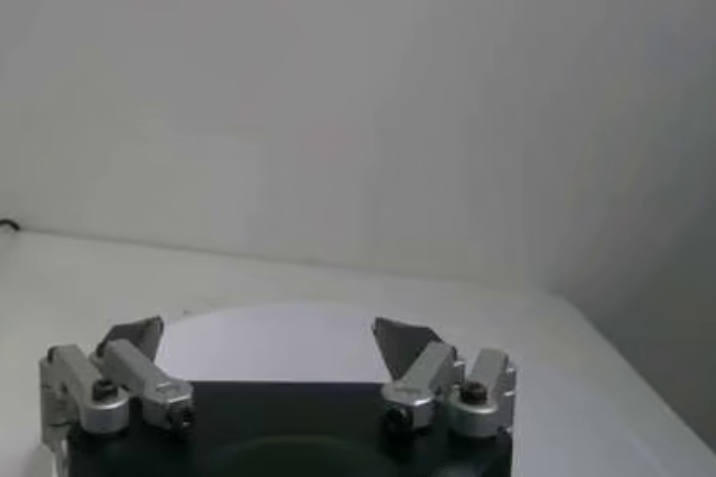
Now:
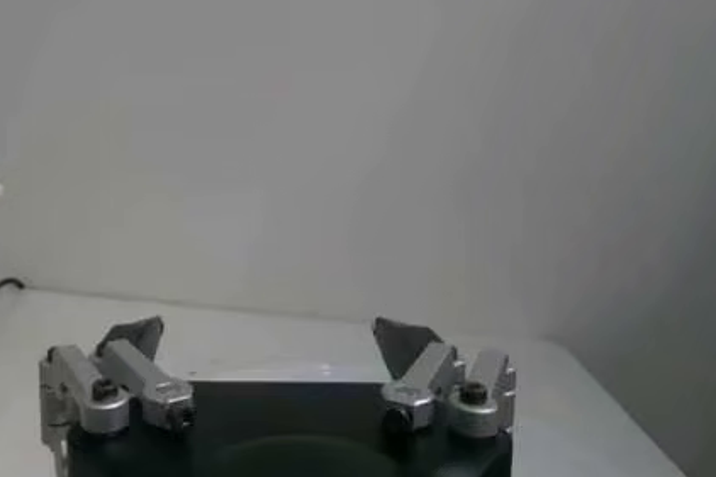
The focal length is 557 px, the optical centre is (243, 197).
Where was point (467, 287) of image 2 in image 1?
[470, 239]
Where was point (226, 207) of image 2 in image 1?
[226, 151]
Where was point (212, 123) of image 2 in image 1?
[214, 63]
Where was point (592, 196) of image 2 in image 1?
[605, 146]
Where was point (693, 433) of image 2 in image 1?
[692, 391]
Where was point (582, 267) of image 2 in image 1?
[590, 220]
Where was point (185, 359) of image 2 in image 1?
[180, 300]
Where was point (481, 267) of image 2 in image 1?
[485, 218]
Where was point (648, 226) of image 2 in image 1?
[662, 179]
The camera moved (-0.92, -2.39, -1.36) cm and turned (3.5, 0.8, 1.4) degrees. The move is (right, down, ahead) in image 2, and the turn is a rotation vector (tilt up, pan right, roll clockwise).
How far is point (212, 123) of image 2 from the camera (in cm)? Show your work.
Match in image 1: (214, 63)
Lens distortion: small
Corrected for the turn = (214, 63) rotated by (-3.5, -0.8, -1.4) degrees = (204, 99)
Parallax in y = 99 - 123 = -24 px
Pixels from centre = 99 - 197 = -98 px
Depth = (focal length * move down - pixels from centre * move ahead) / parallax = (557 * (-2.39) - (-98) * (-1.36)) / (-24) = (-1331.23 - 133.28) / (-24) = -1464.51 / (-24) = 61.0 cm
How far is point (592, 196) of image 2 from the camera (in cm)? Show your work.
Match in image 1: (605, 146)
Lens distortion: small
Corrected for the turn = (605, 146) rotated by (-3.5, -0.8, -1.4) degrees = (592, 172)
Parallax in y = 172 - 196 = -24 px
Pixels from centre = 172 - 197 = -25 px
Depth = (focal length * move down - pixels from centre * move ahead) / parallax = (557 * (-2.39) - (-25) * (-1.36)) / (-24) = (-1331.23 - 34) / (-24) = -1365.23 / (-24) = 56.9 cm
